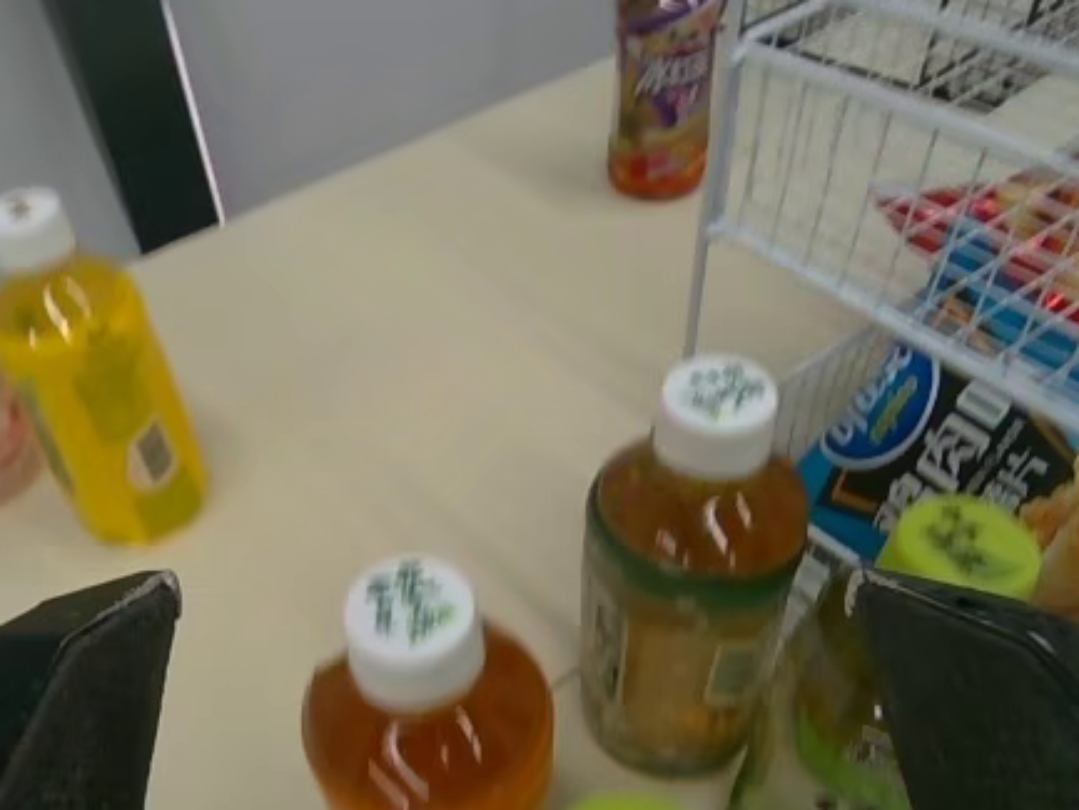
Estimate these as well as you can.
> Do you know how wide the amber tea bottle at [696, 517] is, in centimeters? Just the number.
5.9
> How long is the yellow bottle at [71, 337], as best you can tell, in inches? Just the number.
6.0
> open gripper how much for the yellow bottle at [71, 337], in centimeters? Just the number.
5.5
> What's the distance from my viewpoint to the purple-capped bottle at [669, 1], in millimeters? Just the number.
510
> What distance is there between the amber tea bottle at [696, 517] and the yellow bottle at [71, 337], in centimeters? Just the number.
23.8
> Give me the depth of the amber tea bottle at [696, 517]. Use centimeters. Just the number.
25.9
